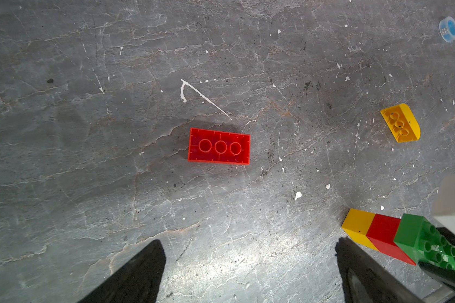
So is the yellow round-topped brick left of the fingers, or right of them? right
